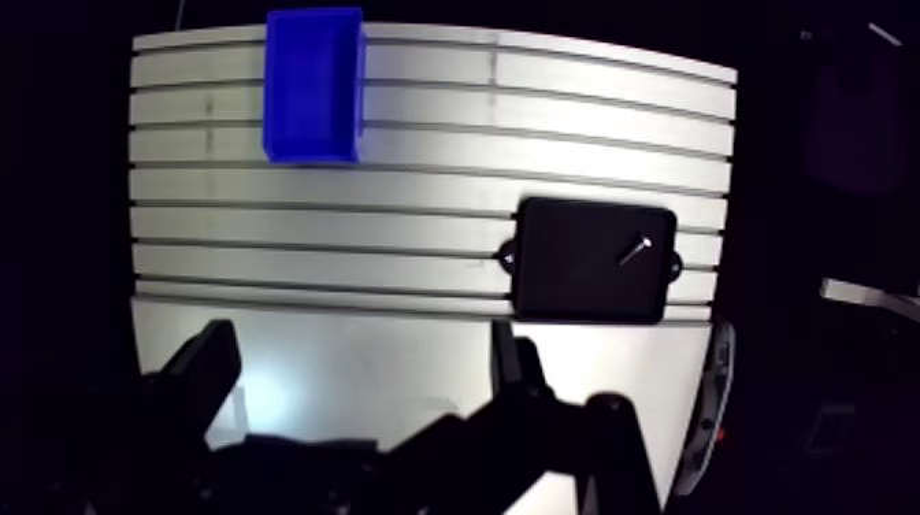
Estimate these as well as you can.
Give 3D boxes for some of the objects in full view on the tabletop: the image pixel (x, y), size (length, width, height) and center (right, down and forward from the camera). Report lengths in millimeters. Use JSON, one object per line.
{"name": "blue plastic bin", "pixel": [314, 76], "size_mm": [178, 112, 75], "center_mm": [-159, -195, 548]}

